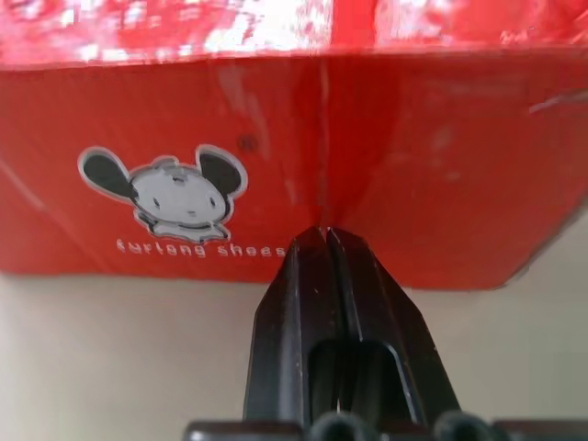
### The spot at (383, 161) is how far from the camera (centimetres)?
~7.7 cm

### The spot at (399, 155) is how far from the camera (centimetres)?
~7.5 cm

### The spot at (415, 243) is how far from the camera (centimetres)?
~9.9 cm

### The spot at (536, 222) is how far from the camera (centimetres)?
~8.9 cm

